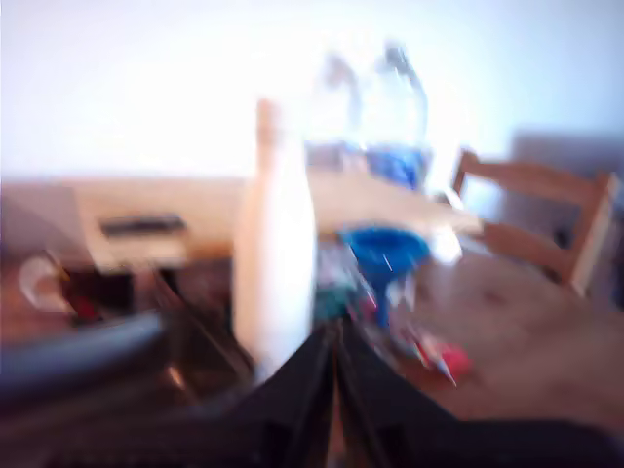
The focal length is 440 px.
Q: What distance separates pixel [108, 393] from the camera?
A: Approx. 0.394m.
Q: does pixel [271, 354] exceed 0.8m in distance from the camera
A: No.
Q: i need the depth for pixel [595, 72]
A: Approx. 1.233m.
Q: From where this photo was taken, how far away is pixel [533, 171]?
A: Approx. 0.873m.
